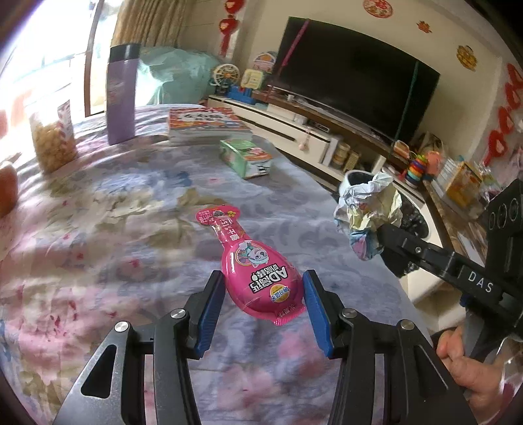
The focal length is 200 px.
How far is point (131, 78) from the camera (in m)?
0.217
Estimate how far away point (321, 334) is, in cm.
7.5
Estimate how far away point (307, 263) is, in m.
0.201
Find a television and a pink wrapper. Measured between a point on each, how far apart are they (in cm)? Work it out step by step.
Television: at (336, 67), depth ≈ 102.9 cm
Pink wrapper: at (264, 285), depth ≈ 10.6 cm
Offset across the image ≈ 124.6 cm
Depth offset = 102.9 - 10.6 = 92.3 cm
Straight-line distance = √(offset across the image² + depth offset²) = √(124.6² + 92.3²) = 155.1 cm
